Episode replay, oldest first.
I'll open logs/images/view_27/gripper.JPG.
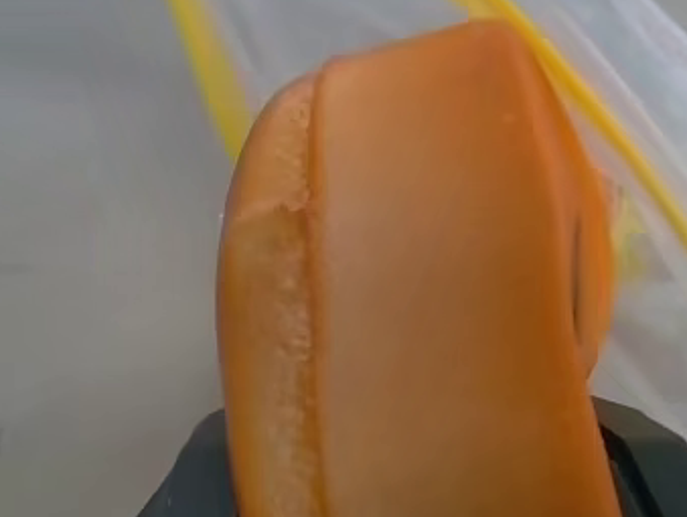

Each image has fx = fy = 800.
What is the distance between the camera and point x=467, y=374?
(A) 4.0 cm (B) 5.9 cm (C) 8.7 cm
B
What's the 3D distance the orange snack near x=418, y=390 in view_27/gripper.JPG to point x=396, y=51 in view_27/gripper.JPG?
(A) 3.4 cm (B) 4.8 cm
A
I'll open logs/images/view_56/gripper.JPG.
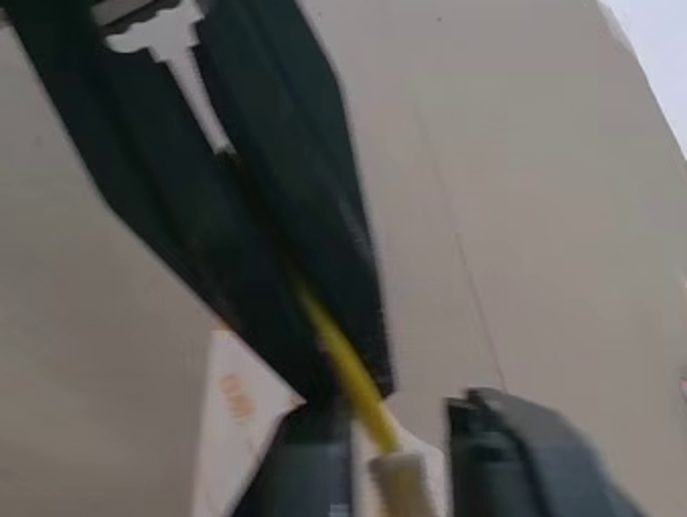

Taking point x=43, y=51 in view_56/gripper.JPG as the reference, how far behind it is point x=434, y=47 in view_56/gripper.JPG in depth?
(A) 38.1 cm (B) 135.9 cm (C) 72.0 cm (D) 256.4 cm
A
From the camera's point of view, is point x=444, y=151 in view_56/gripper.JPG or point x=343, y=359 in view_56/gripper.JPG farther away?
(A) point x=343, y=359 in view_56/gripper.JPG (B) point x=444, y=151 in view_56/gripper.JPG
B
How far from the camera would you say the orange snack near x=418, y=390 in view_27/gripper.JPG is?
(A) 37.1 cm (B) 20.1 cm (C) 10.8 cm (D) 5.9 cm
D
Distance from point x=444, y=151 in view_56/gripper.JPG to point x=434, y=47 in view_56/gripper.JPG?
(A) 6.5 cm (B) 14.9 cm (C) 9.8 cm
C
